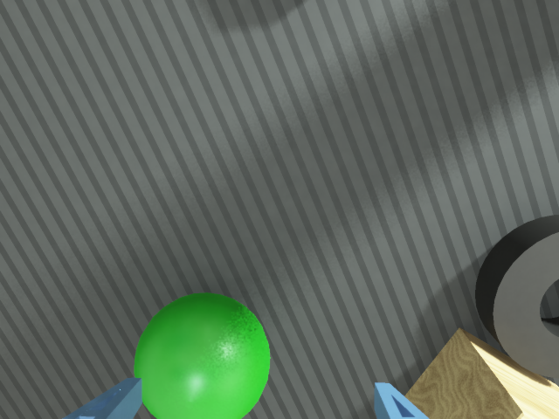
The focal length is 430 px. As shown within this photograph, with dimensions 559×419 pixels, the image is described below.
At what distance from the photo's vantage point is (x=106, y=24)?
7.12 inches

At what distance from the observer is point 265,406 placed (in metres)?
0.224

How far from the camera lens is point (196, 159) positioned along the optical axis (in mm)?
194

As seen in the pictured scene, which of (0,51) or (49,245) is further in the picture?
(49,245)

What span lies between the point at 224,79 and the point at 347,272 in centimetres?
10.4

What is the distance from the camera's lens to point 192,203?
19.9cm

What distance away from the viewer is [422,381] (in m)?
0.214

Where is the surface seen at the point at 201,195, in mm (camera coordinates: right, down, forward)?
(-36, -6, 198)

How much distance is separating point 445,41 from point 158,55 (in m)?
0.120

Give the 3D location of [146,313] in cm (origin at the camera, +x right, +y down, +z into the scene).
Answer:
(-6.5, 5.1, 21.3)

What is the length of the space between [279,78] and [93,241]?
0.375 ft

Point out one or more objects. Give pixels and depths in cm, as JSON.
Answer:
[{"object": "ball", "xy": [203, 359], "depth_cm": 16.0}]

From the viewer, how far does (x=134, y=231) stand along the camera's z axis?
0.203 m

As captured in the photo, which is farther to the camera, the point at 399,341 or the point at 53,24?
the point at 399,341

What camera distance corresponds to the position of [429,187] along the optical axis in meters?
0.195

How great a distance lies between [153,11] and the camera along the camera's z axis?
17.9 cm

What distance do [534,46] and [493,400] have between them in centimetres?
14.3
